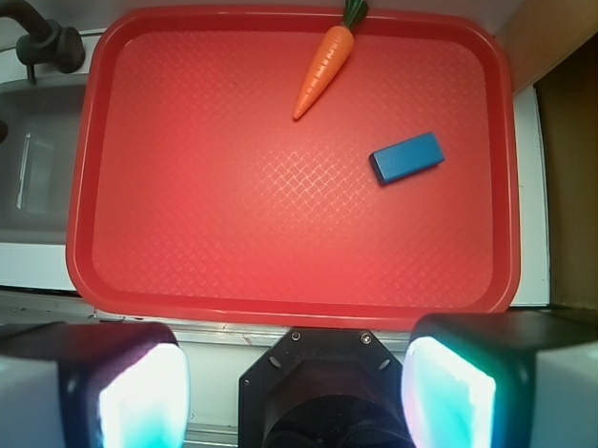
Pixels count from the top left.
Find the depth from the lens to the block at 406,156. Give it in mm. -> 308 mm.
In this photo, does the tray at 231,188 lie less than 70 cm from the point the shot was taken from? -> Yes.
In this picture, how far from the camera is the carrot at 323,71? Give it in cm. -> 31.4 cm.
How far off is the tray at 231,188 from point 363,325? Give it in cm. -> 18.2 cm.
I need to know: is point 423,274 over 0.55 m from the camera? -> No.
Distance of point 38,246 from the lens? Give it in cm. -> 31.8 cm.
